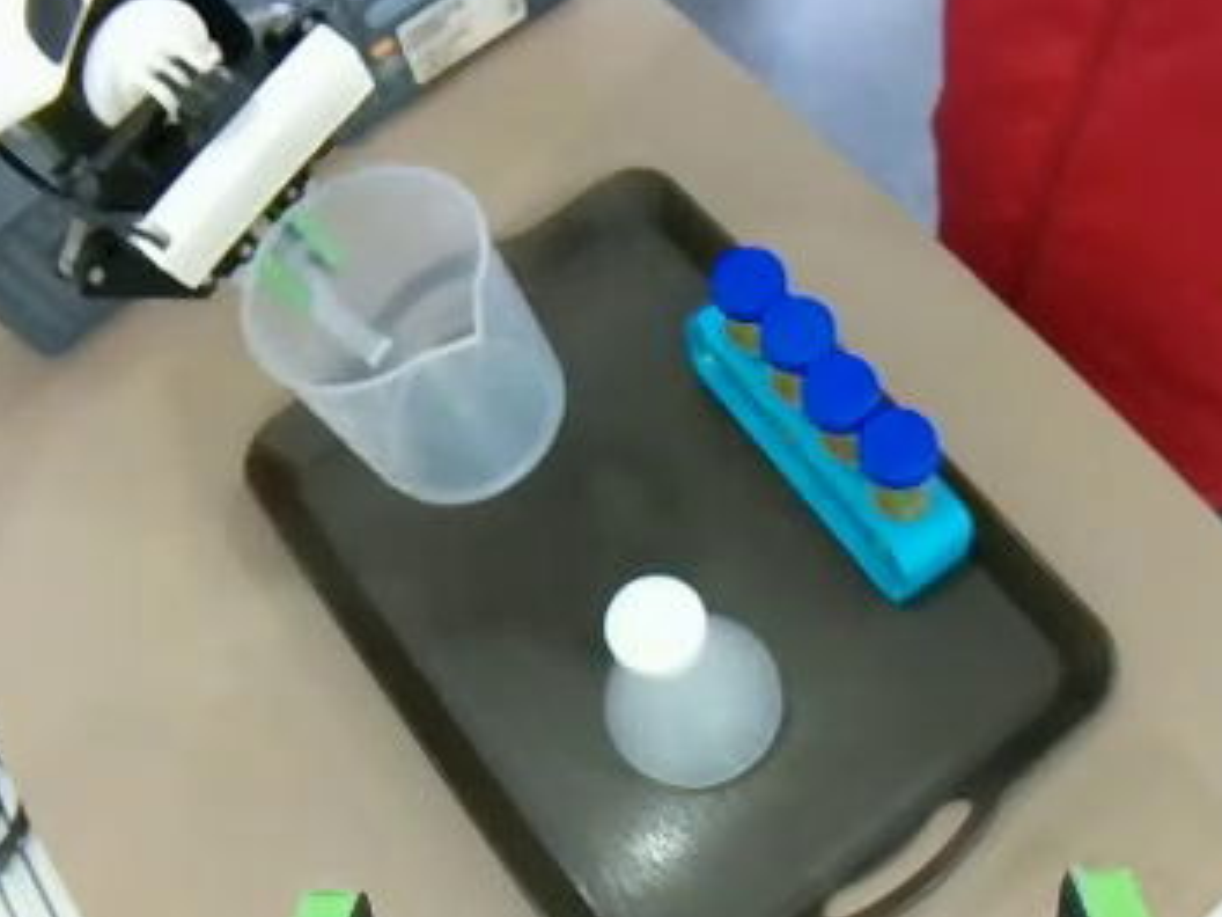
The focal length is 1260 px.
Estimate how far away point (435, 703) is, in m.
0.615
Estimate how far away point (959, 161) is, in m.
0.715
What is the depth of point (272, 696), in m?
0.635
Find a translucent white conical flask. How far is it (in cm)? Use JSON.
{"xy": [723, 717], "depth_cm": 54.2}
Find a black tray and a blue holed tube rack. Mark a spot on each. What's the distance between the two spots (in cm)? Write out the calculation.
Black tray: pixel (678, 894), depth ≈ 57.4 cm
Blue holed tube rack: pixel (862, 456), depth ≈ 51.8 cm
Offset across the image ≈ 21.3 cm
Depth offset = 57.4 − 51.8 = 5.6 cm
Straight-line distance = √(offset across the image² + depth offset²) = √(21.3² + 5.6²) = 22.0 cm
